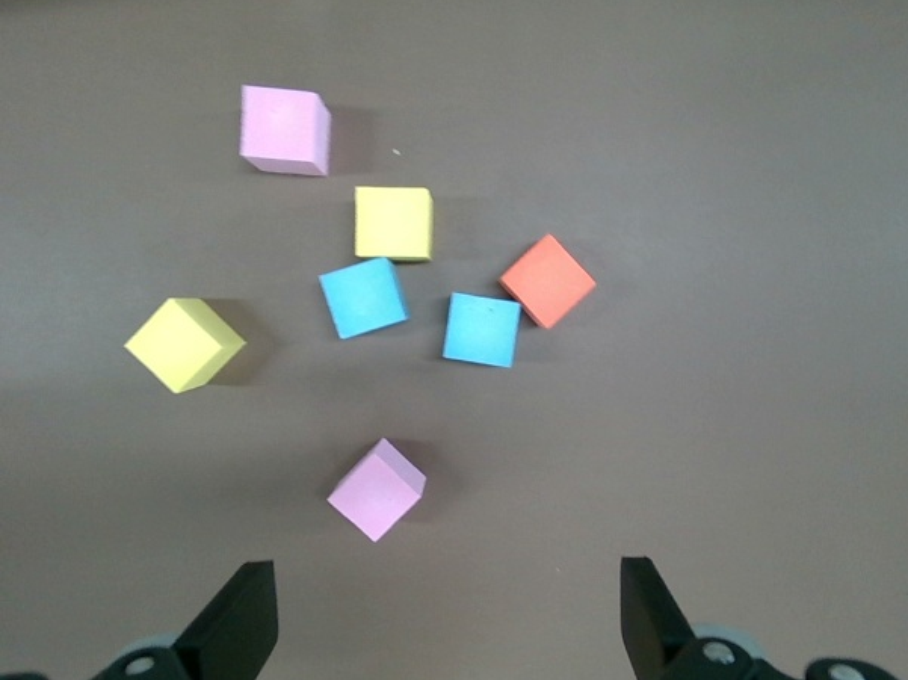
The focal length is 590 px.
Prompt: what's the in-plane offset to the light blue block at (364, 293) from the tool tip's line
A: right 9 centimetres, then down 7 centimetres B: left 9 centimetres, then up 7 centimetres C: right 9 centimetres, then up 7 centimetres D: left 9 centimetres, then down 7 centimetres
Response: B: left 9 centimetres, then up 7 centimetres

Prompt: Fingertips to the yellow block at (183, 345): how far?
A: 21 centimetres B: 44 centimetres
Response: B: 44 centimetres

Prompt: find the forward offset of the light blue block at (364, 293) from the fingertips along the gripper's axis
A: 37 centimetres B: 74 centimetres
Response: A: 37 centimetres

